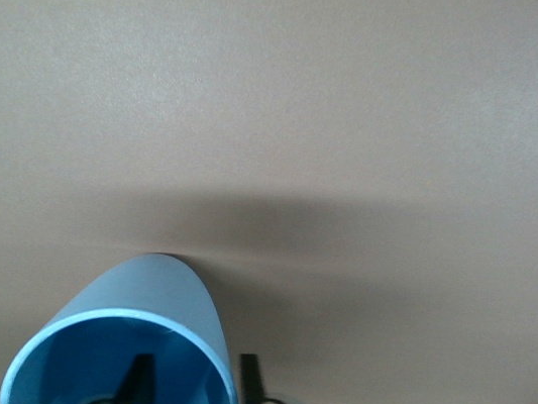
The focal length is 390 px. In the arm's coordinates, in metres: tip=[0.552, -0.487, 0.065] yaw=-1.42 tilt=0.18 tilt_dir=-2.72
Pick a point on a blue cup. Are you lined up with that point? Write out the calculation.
Blue cup: pixel (148, 305)
Going straight down, the gripper lands at: (196, 302)
Error right in the image ~ -0.015 m
Error up in the image ~ 0.043 m
Image right, in the arm's axes = (cos(yaw), sin(yaw)) = (cos(-1.42), sin(-1.42)) = (0.150, -0.989)
Image up, in the arm's axes = (-sin(yaw), cos(yaw)) = (0.989, 0.150)
Move = error right * image right + error up * image up = -0.015 * (0.150, -0.989) + 0.043 * (0.989, 0.150) = (0.040, 0.021) m
Goal = tip + move = (0.552, -0.487) + (0.040, 0.021) = (0.592, -0.466) m
Distance to move = sqrt(0.040**2 + 0.021**2) = 0.045 m
Lined up (within 0.02 m)? 0.045 >= 0.02, so no
